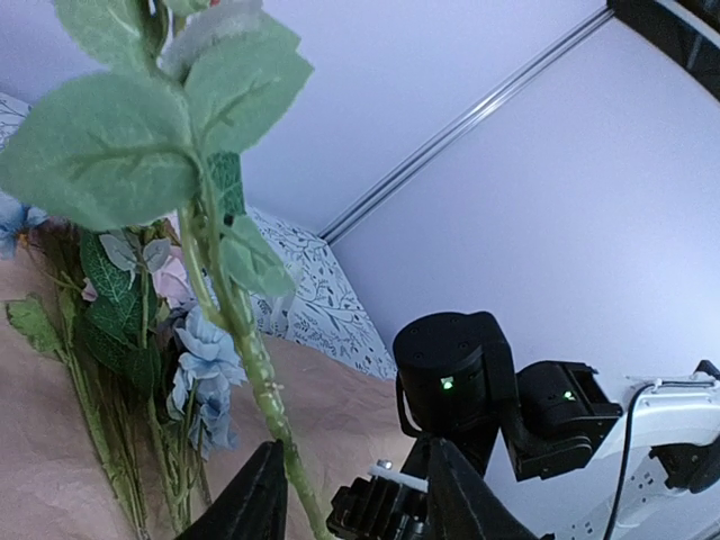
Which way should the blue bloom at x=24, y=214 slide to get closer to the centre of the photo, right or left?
right
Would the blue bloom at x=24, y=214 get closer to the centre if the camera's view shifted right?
no
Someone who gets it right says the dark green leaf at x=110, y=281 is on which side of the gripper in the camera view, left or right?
left
